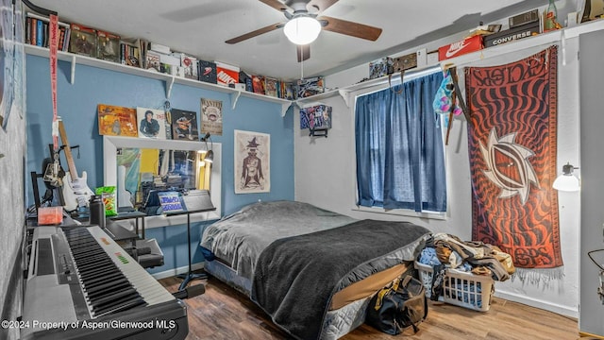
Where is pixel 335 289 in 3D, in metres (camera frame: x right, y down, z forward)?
(0.22, 0.77, 1.92)

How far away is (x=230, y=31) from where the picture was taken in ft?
9.55

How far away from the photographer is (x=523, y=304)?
261 centimetres

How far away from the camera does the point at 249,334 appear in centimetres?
221

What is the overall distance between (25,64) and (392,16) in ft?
10.1

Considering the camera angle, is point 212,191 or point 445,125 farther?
point 212,191

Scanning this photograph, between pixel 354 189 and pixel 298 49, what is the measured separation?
1982 millimetres

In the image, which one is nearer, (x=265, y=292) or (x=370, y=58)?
(x=265, y=292)

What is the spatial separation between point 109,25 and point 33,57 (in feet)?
2.18

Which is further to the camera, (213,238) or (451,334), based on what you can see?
(213,238)

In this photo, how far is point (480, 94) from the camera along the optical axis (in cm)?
281

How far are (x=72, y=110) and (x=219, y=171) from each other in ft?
5.18

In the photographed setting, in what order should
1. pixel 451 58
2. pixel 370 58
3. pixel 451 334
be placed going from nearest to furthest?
pixel 451 334 → pixel 451 58 → pixel 370 58

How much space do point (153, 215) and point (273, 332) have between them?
1841 millimetres

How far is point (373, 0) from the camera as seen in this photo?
2402 millimetres

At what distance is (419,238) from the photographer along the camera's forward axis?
280cm

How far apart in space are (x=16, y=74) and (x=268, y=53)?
99.6 inches

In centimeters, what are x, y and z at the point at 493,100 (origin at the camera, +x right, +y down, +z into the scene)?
(175, -64, 274)

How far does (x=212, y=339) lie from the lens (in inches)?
84.4

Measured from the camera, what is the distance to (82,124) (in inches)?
110

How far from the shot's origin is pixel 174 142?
11.0ft

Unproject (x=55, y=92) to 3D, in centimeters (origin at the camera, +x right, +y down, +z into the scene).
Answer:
(-179, -56, 216)

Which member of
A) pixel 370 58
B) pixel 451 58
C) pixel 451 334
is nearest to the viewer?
pixel 451 334
